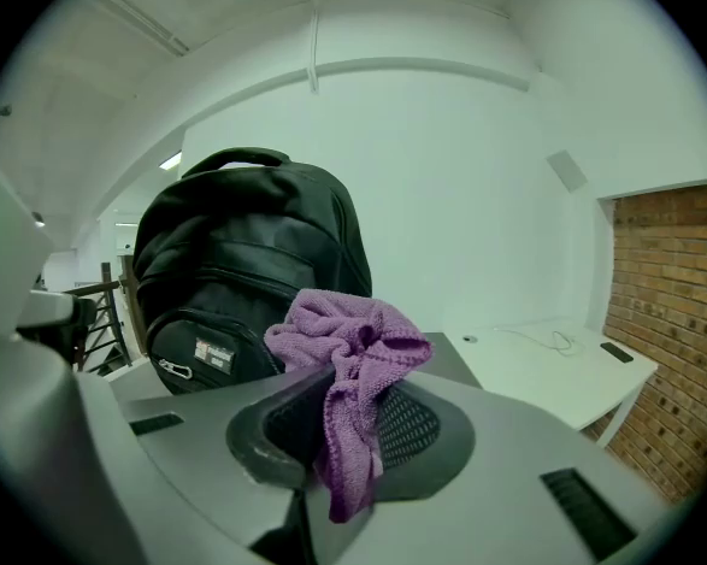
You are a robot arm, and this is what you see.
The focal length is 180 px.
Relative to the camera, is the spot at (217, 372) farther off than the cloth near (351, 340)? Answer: yes
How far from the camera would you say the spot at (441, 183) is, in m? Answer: It's about 0.670 metres away.
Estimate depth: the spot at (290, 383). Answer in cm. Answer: Roughly 8.1 centimetres from the viewpoint.
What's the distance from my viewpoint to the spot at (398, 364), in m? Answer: 0.080 metres.
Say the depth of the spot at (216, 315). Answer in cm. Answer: 16.2 centimetres or so.
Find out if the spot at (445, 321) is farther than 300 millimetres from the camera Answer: yes
